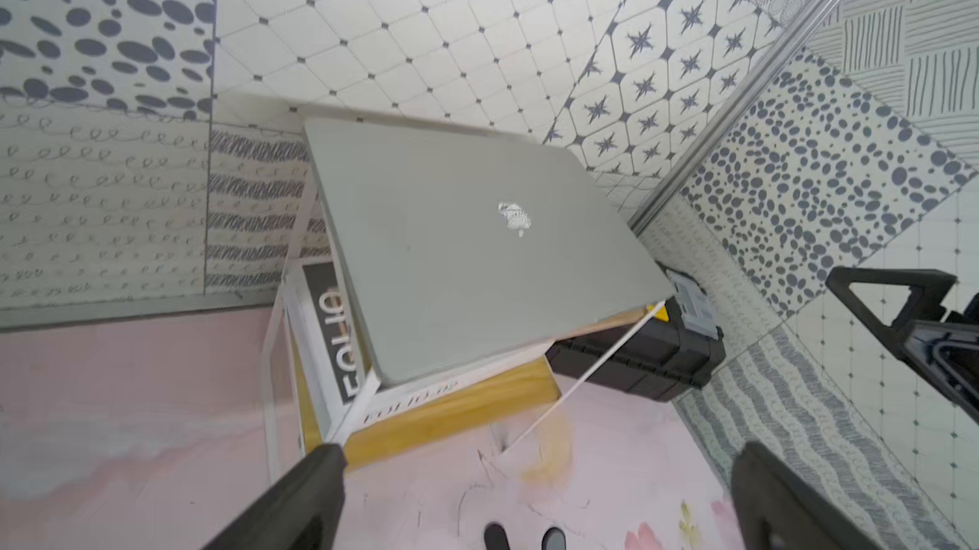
how far sideways is the laptop from the tool tip

That's 36mm left.

